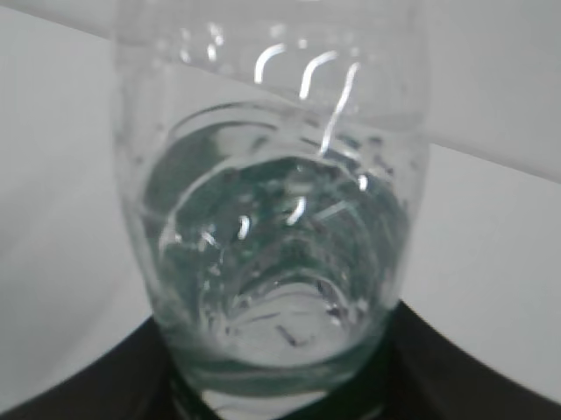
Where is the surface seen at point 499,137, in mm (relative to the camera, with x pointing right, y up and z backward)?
(272, 71, -545)

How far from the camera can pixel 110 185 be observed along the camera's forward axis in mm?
417

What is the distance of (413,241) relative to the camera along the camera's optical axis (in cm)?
43.1

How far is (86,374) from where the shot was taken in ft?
0.23

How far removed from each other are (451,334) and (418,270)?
0.07 m

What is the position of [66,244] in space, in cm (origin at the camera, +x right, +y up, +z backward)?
(-18.0, -4.2, -36.1)

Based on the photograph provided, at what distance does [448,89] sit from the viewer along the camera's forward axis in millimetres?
521

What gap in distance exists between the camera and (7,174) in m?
0.41

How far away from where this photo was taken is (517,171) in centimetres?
54.9

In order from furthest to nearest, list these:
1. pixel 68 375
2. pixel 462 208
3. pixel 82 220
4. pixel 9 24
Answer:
pixel 9 24, pixel 462 208, pixel 82 220, pixel 68 375

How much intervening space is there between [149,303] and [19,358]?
0.09 meters

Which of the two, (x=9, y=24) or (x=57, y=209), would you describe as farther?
(x=9, y=24)

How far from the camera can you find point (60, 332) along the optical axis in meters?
0.31

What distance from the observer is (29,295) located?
0.32 metres

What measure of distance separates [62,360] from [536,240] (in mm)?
453

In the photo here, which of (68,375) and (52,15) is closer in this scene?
(68,375)
